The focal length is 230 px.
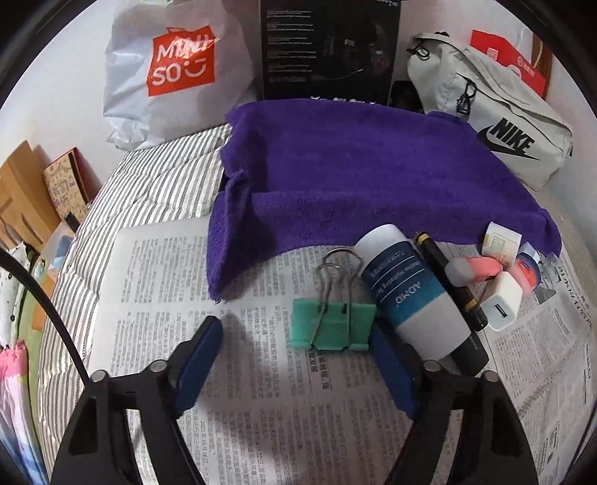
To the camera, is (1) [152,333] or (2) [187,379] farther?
(1) [152,333]

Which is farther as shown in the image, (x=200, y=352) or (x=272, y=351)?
(x=272, y=351)

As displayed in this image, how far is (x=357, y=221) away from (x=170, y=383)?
127 millimetres

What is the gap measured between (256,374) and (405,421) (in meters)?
0.083

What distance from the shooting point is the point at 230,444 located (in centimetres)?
8.2

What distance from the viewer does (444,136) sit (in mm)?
251

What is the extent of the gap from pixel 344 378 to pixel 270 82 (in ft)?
1.216

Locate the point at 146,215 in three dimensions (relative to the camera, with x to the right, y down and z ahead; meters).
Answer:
(-0.138, -0.041, 0.177)

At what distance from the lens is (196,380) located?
74 mm

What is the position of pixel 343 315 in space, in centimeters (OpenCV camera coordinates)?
(2.3, 2.7, 10.7)

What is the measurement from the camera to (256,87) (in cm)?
28.0

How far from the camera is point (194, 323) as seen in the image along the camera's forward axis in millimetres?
120

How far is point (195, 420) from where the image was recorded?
8.8 centimetres

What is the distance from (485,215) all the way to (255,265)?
0.177 m

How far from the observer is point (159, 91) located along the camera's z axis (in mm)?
186

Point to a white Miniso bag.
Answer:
(175, 75)

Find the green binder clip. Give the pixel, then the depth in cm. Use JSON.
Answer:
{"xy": [333, 327], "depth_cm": 10.8}

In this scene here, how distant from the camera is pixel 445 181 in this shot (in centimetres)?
19.8
